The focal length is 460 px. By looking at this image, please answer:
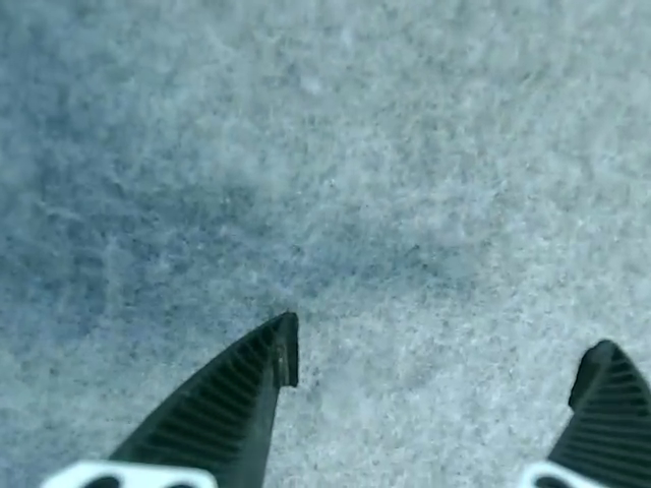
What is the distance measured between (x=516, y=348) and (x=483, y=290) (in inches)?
0.90

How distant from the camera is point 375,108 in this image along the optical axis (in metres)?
0.15

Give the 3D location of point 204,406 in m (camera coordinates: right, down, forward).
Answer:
(-0.023, 0.033, 0.092)

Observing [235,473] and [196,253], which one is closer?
[235,473]

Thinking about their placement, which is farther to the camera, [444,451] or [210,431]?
[444,451]

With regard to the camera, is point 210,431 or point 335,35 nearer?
point 210,431

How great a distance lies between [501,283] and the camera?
0.502 ft

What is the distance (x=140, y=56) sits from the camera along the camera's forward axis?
0.453ft

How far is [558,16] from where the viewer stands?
153mm

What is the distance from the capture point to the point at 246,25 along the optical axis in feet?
0.46

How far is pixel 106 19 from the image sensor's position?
0.449ft

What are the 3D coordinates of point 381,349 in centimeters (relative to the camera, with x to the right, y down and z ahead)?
(1.9, 3.5, 14.9)

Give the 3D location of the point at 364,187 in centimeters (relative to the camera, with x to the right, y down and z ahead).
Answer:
(1.4, -1.7, 14.7)

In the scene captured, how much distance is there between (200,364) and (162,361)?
0.038ft

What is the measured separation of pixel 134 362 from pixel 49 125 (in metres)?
0.07

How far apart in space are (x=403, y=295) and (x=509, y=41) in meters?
0.09

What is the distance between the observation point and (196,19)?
14.0cm

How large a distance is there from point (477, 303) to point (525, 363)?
27 mm

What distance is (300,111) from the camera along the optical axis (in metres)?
0.14

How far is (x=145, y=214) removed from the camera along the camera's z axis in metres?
0.14

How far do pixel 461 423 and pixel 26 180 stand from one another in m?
0.15
